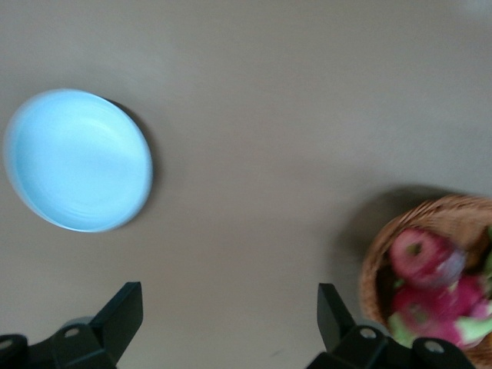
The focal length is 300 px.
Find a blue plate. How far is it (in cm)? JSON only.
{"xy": [79, 161], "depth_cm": 43.3}
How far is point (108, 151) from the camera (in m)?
0.43
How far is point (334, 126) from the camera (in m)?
0.42
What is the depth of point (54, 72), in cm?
41.2
